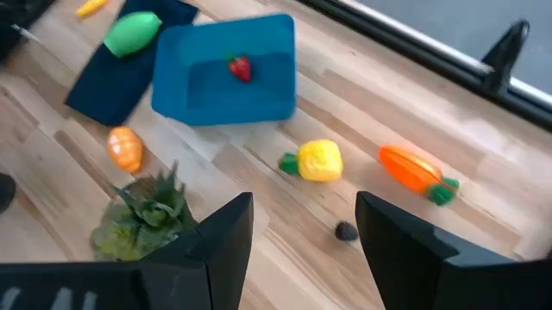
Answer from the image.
Prompt: gap between jaw tips and the small red strawberry at pixel column 240, row 65? Reply in plain English.
Response: It measures 32.1 centimetres.

